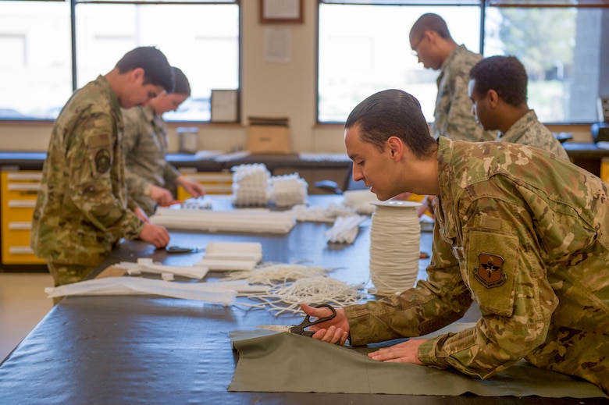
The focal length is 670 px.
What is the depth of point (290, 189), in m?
3.805
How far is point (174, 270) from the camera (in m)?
2.320
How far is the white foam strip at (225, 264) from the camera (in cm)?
239.3
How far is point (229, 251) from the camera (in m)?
2.557
